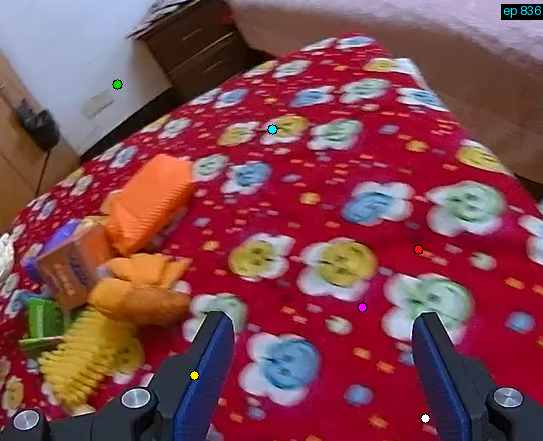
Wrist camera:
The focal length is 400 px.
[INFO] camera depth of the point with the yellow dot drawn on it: 3.5 inches
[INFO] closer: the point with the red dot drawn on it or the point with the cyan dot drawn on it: the point with the red dot drawn on it
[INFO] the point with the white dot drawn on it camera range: 5.1 inches
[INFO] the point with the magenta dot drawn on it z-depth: 7.0 inches
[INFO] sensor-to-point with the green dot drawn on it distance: 75.5 inches
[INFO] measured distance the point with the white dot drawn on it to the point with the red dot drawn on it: 3.3 inches
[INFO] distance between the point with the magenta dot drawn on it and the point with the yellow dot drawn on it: 4.2 inches
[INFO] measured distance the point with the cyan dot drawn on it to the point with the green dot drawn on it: 75.0 inches
